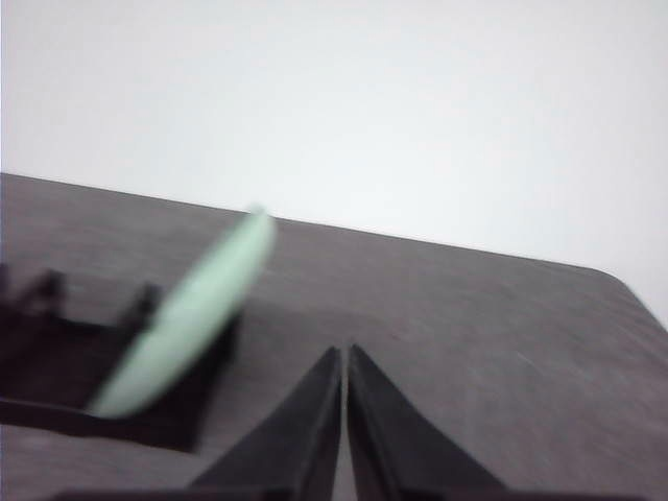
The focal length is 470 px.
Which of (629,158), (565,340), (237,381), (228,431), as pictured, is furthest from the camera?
(629,158)

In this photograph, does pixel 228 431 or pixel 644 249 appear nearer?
pixel 228 431

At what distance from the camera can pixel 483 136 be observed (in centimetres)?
71.9

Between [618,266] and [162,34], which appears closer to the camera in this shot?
[162,34]

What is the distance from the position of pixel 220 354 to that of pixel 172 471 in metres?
0.099

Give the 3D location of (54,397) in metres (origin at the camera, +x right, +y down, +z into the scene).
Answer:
(-0.232, 0.119, 0.381)

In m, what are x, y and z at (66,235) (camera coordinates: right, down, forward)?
(-0.371, -0.019, 0.636)

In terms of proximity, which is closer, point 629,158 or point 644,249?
point 629,158

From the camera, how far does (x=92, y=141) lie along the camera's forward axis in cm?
76.6

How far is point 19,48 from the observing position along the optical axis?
711mm

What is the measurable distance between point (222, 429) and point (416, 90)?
1.762ft

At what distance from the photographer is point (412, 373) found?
483mm

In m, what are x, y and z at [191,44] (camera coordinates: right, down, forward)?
(-0.222, -0.300, 0.695)

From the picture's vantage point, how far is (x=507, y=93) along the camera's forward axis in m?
0.692

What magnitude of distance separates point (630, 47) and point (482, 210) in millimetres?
298

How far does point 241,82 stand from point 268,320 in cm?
38.6

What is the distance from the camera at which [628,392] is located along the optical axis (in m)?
0.507

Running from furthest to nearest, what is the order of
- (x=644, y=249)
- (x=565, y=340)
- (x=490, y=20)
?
(x=644, y=249)
(x=490, y=20)
(x=565, y=340)

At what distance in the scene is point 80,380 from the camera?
0.400 metres

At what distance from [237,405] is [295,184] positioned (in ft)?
1.431

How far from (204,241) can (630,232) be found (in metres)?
0.665

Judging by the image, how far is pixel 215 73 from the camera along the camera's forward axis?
71.0cm

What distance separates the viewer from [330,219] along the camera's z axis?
0.793m
